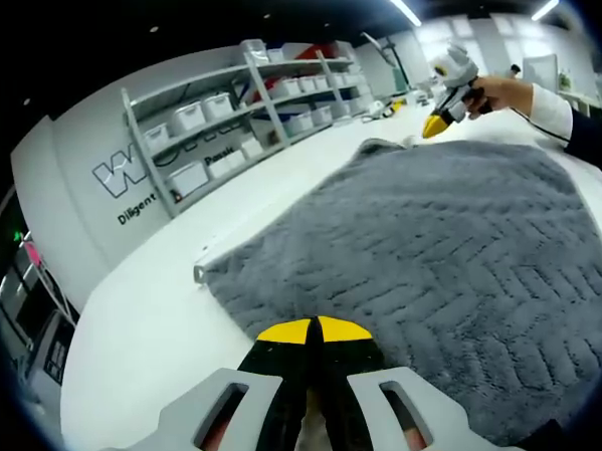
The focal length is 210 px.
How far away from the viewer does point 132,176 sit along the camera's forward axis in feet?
5.92

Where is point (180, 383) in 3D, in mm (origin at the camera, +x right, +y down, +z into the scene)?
(-100, 128, 115)

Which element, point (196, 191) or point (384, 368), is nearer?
point (384, 368)

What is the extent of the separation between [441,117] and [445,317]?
371mm

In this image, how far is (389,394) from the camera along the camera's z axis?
57 millimetres

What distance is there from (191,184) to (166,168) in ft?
1.57

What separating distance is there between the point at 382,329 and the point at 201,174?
239.4 centimetres

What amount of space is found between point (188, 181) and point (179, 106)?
1091 mm

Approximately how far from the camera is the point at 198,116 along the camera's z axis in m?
1.75

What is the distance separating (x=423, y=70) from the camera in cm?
366.2

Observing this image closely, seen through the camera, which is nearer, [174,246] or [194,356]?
[194,356]

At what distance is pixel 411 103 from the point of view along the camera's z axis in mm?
1081

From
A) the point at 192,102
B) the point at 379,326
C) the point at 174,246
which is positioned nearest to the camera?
the point at 379,326

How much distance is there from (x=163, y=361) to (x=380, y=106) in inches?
54.14

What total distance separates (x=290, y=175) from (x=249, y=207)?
0.16 m

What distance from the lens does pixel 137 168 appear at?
1838mm

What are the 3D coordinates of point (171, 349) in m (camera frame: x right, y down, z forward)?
(-0.129, 0.121, 0.154)

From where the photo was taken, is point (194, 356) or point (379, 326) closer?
point (379, 326)

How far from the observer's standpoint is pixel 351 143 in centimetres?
61.9

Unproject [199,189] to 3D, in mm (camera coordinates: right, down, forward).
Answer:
(-1105, -390, 2102)

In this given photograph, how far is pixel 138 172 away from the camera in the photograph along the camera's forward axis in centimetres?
185.4

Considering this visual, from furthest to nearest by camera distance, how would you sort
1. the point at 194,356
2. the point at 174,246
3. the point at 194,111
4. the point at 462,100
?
1. the point at 194,111
2. the point at 174,246
3. the point at 462,100
4. the point at 194,356

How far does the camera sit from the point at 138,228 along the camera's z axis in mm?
1911
